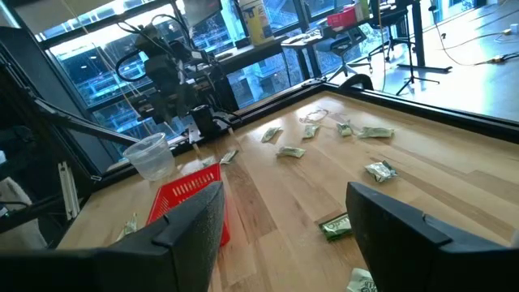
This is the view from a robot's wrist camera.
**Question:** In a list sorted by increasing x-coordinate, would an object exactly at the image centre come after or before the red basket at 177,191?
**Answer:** after

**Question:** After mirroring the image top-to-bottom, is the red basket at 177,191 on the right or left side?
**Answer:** left

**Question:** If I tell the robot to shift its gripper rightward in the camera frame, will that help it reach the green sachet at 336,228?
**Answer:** yes

